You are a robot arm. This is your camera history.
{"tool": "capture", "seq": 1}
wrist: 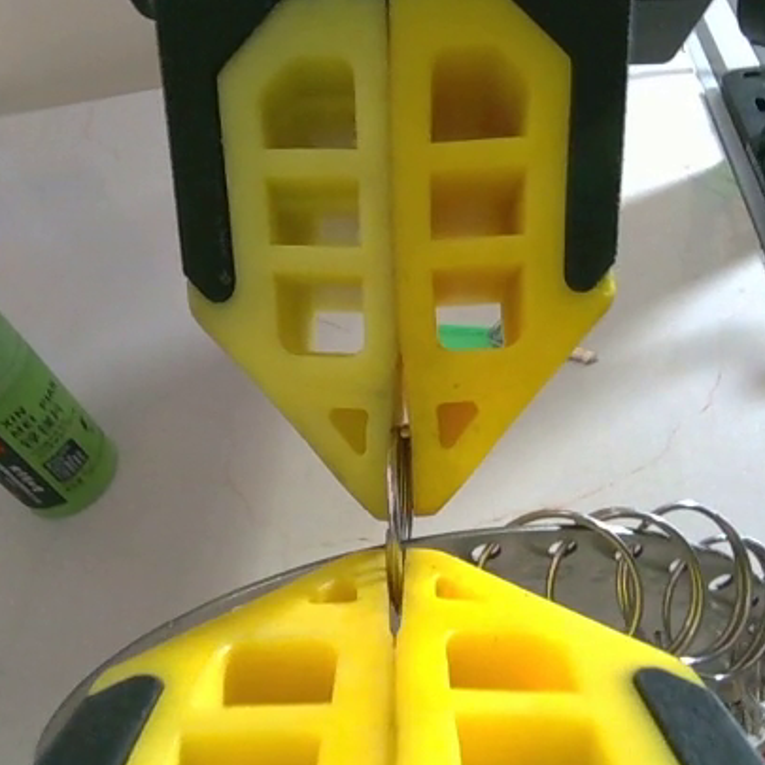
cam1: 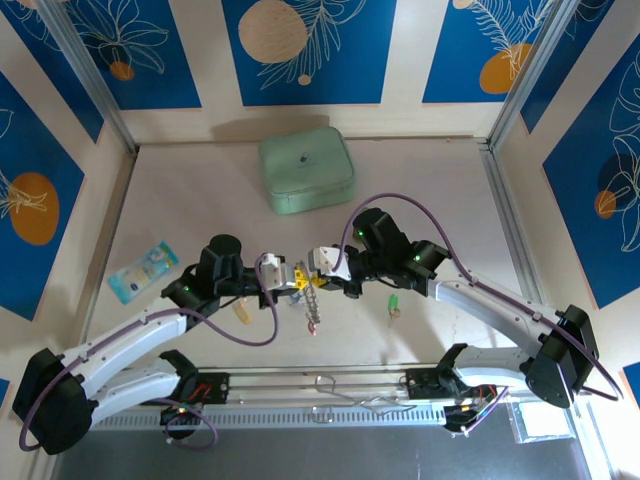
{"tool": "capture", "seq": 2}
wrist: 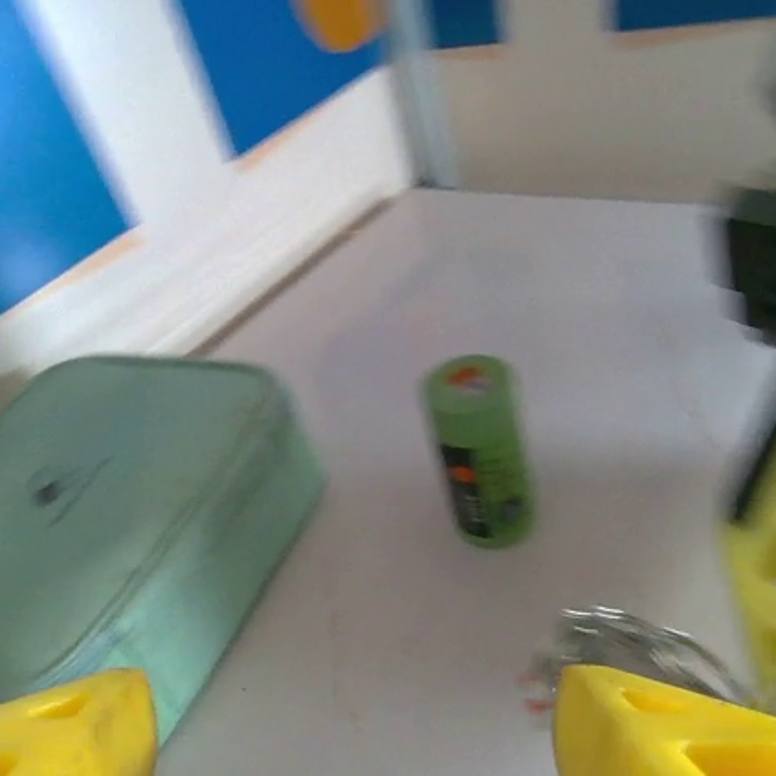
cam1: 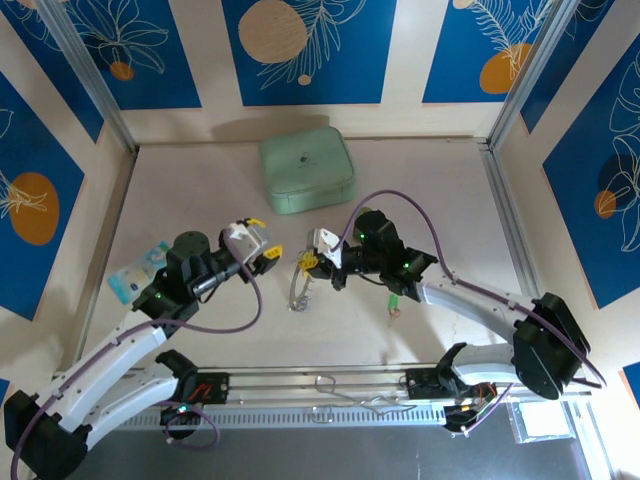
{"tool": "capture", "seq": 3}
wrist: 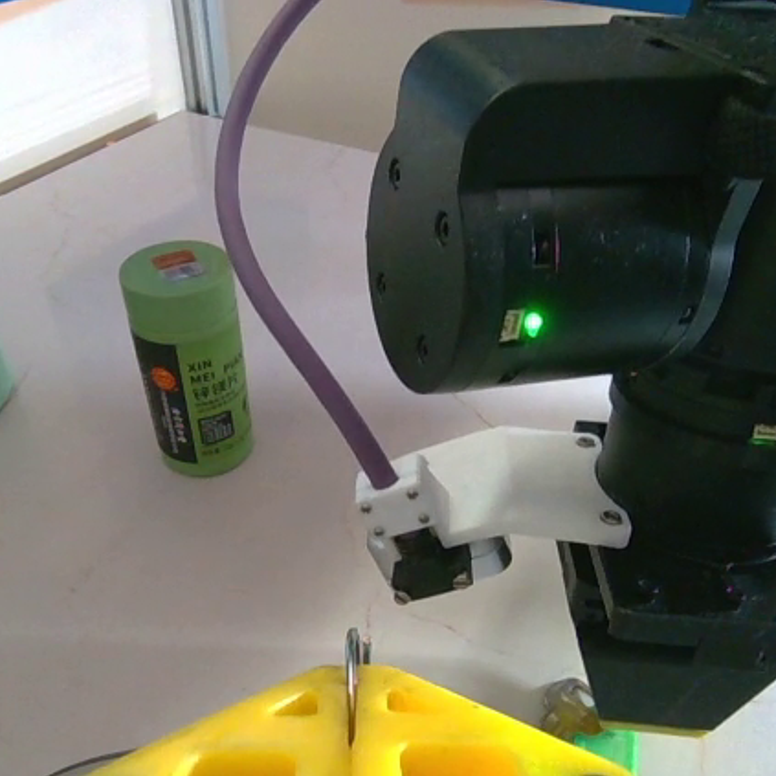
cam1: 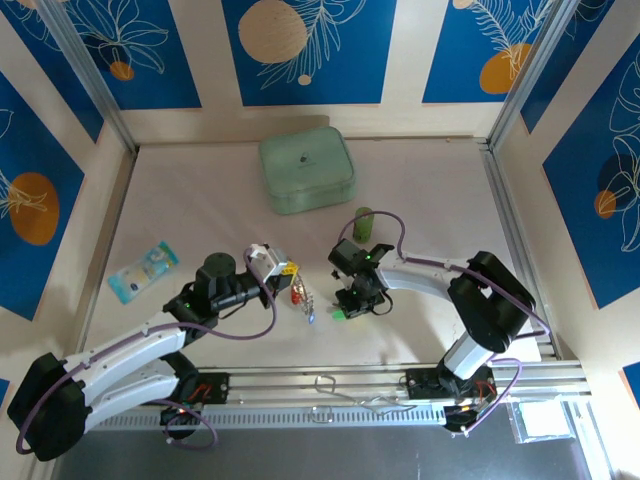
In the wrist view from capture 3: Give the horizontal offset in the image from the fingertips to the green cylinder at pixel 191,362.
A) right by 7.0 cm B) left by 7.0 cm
B) left by 7.0 cm
